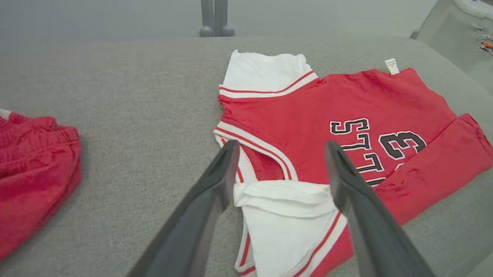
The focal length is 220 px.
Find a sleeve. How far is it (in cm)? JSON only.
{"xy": [458, 156], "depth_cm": 31.7}
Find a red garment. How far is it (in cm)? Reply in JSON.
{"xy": [36, 145], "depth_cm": 18.3}
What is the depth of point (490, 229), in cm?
28.9
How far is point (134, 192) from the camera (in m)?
0.210
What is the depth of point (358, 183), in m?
0.080
